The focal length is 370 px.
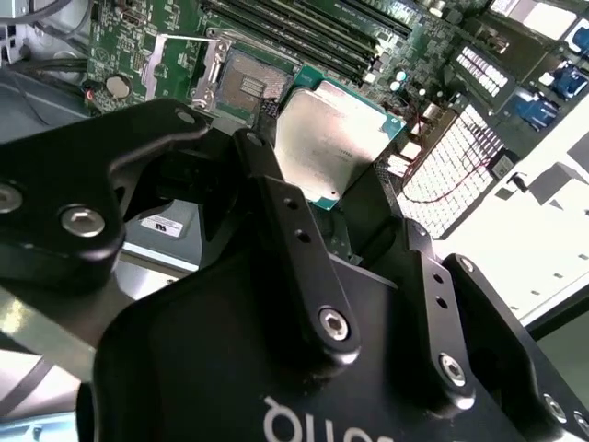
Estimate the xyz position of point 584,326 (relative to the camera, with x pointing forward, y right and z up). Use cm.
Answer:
(190.0, 154.3, -56.4)

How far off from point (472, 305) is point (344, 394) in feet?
0.227

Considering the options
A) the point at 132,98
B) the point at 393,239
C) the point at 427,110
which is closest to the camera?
the point at 393,239

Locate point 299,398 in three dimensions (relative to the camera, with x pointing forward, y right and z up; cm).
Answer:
(6.1, 0.1, -3.0)

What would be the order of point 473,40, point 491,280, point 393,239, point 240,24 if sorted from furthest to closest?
point 491,280 → point 240,24 → point 473,40 → point 393,239

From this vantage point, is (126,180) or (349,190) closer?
(126,180)

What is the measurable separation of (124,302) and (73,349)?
11 mm

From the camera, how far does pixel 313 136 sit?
14.7cm

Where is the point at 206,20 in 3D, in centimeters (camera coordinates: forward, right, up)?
(29.7, -7.0, 16.3)

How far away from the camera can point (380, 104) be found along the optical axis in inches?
13.11

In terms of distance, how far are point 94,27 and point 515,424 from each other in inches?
14.80

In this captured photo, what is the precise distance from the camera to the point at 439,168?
0.299 m

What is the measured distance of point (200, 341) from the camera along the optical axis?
0.061 metres

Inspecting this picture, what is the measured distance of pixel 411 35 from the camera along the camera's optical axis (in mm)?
297

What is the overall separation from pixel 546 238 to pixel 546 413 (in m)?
0.443

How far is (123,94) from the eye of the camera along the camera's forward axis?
13.16 inches

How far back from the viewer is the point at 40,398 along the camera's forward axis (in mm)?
366

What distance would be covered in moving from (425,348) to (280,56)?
0.290 m

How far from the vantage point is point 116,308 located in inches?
2.61

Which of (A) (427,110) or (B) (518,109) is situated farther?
(A) (427,110)

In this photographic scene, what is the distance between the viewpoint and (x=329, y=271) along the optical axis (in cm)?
7.9

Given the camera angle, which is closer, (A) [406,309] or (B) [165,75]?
(A) [406,309]

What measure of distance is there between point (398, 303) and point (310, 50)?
0.878ft
